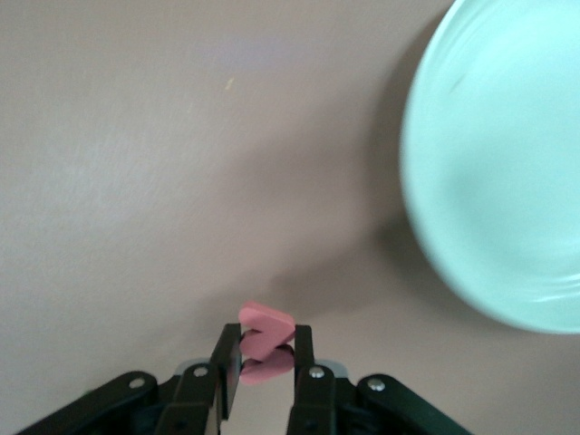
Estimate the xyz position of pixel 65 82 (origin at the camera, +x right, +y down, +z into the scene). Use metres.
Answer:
(-0.114, -0.069, 0.175)

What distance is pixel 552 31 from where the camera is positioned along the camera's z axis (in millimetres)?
176

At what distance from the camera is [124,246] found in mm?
192

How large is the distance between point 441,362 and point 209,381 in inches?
6.27

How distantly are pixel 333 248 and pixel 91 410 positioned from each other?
0.13m

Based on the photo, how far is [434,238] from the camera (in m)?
0.18

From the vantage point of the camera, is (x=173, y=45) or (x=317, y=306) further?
(x=317, y=306)

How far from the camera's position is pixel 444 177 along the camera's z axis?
18.5 cm

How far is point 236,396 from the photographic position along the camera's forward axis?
21.2 centimetres

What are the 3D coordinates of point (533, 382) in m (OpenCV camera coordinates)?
(0.152, 0.104, 0.219)

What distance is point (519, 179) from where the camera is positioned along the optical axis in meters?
0.19

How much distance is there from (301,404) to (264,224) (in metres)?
0.11

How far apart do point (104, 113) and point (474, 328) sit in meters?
0.24

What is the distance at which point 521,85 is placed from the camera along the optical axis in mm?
181

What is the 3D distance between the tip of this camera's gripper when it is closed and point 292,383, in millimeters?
64

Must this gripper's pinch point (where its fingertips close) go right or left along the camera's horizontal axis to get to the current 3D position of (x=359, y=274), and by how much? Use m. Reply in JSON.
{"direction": "right", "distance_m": 0.049}

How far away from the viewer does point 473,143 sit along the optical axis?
0.18 meters

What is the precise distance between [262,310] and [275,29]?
136 millimetres

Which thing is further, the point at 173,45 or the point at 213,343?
the point at 213,343

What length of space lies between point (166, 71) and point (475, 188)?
0.17m

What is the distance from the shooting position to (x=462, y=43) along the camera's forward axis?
172 mm

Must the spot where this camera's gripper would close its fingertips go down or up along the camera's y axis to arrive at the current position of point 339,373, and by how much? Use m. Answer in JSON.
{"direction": "down", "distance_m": 0.023}

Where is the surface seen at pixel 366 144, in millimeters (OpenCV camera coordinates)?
(40, -40, 187)

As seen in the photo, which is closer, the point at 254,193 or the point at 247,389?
the point at 254,193

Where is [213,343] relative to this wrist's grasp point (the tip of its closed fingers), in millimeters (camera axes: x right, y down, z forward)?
(-35, 14, 41)
